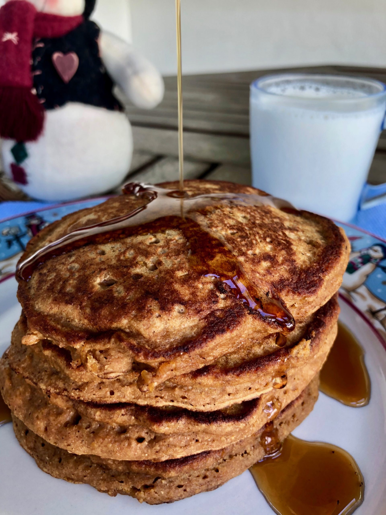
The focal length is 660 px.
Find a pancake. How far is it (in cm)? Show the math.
Position in the image: (187, 386)
Edge pixels: (12, 368), (331, 337)
Size in the image = sqrt((331 - 12)**2 + (368 - 337)**2) = 321 px
Actual size ~ 11.1 cm
Distance = focal length * actual size / size in the image = 660 * 11.1 / 321 = 22.8 cm
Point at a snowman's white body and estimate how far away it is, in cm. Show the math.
Position in the image: (75, 153)
Edge pixels: (11, 177), (130, 131)
Size in the image = sqrt((130 - 11)**2 + (177 - 131)**2) = 128 px
Actual size ~ 7.2 cm
Distance = focal length * actual size / size in the image = 660 * 7.2 / 128 = 37.1 cm
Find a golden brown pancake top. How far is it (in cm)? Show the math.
Position in the image: (170, 283)
Edge pixels: (20, 301), (347, 252)
Size in the image = sqrt((347 - 20)**2 + (301 - 252)**2) = 331 px
Actual size ~ 11.9 cm
Distance = focal length * actual size / size in the image = 660 * 11.9 / 331 = 23.7 cm
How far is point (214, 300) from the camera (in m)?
0.228
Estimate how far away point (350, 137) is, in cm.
35.1
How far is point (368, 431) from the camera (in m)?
0.253
